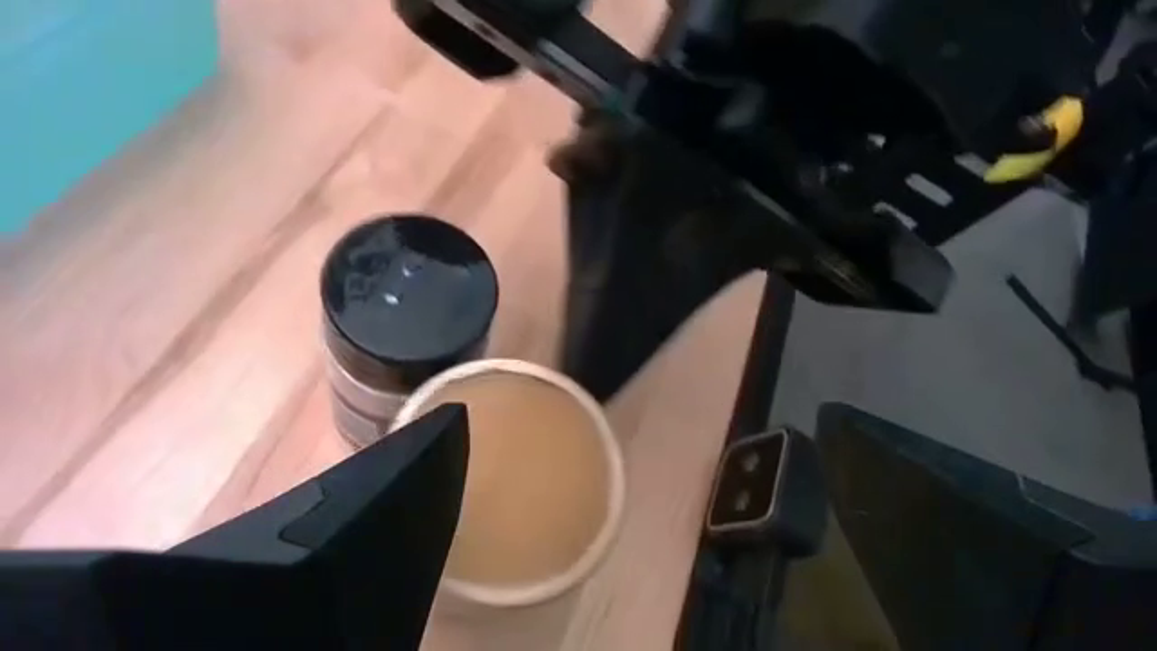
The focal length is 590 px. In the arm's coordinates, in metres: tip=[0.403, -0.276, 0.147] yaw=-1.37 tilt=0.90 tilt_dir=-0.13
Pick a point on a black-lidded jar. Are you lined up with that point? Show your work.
Black-lidded jar: at (407, 272)
Spot straight below the gripper: (564, 481)
Gap right in the picture: about -0.043 m
Gap up in the picture: about 0.049 m
Picture right, in the arm's axes = (cos(yaw), sin(yaw)) = (cos(-1.37), sin(-1.37)) = (0.199, -0.980)
Picture up, in the arm's axes = (-sin(yaw), cos(yaw)) = (0.980, 0.199)
Move = gap right * picture right + gap up * picture up = -0.043 * (0.199, -0.980) + 0.049 * (0.980, 0.199) = (0.039, 0.052) m
Goal = tip + move = (0.403, -0.276) + (0.039, 0.052) = (0.442, -0.224) m
Distance to move = sqrt(0.039^2 + 0.052^2) = 0.065 m
Lined up (within 0.02 m)? 0.065 >= 0.02, so no
